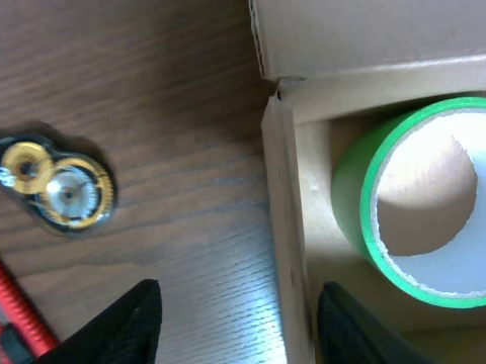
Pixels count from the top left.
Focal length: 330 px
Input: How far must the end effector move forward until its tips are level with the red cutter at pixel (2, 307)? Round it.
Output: 0.07 meters
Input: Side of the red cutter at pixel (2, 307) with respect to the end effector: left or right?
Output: left
